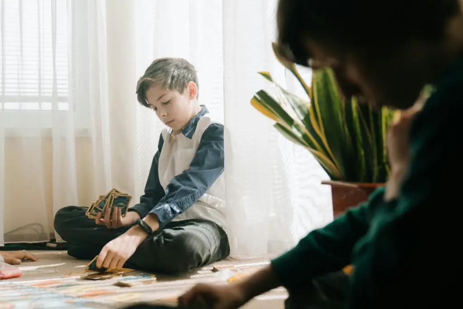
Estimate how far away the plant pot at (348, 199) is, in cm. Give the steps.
Edge pixels: (332, 203), (383, 184)
Physical size ≈ 10.8 cm
Apparent size = √((383 - 332)² + (203 - 184)²) = 54 px
Focal length ≈ 470 px
Distance = focal length · physical size / apparent size = 470 · 10.8 / 54 = 94.0 cm
